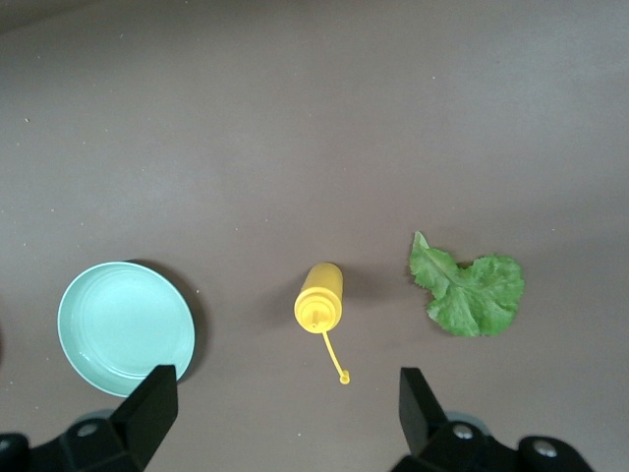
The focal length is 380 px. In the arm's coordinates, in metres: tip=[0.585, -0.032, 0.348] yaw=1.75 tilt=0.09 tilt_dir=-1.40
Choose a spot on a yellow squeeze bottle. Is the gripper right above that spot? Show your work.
Yellow squeeze bottle: pixel (319, 300)
Where the gripper would land: (330, 252)
Error right in the picture ≈ -0.003 m
Error up in the picture ≈ -0.025 m
Picture right, in the arm's axes = (cos(yaw), sin(yaw)) = (cos(1.75), sin(1.75)) = (-0.178, 0.984)
Picture up, in the arm's axes = (-sin(yaw), cos(yaw)) = (-0.984, -0.178)
Move = error right × picture right + error up × picture up = -0.003 × (-0.178, 0.984) + (-0.025) × (-0.984, -0.178) = (0.025, 0.001) m
New position = tip + move = (0.585, -0.032) + (0.025, 0.001) = (0.610, -0.031) m
Distance to move = √(0.025² + 0.001²) = 0.025 m
Lined up (within 0.02 m)? 0.025 ≥ 0.02, so no
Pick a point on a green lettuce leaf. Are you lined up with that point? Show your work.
Green lettuce leaf: pixel (477, 297)
Where the gripper would land: (330, 252)
Error right in the picture ≈ 0.191 m
Error up in the picture ≈ -0.058 m
Picture right, in the arm's axes = (cos(yaw), sin(yaw)) = (cos(1.75), sin(1.75)) = (-0.178, 0.984)
Picture up, in the arm's axes = (-sin(yaw), cos(yaw)) = (-0.984, -0.178)
Move = error right × picture right + error up × picture up = 0.191 × (-0.178, 0.984) + (-0.058) × (-0.984, -0.178) = (0.023, 0.198) m
New position = tip + move = (0.585, -0.032) + (0.023, 0.198) = (0.608, 0.166) m
Distance to move = √(0.023² + 0.198²) = 0.199 m
Lined up (within 0.02 m)? 0.199 ≥ 0.02, so no
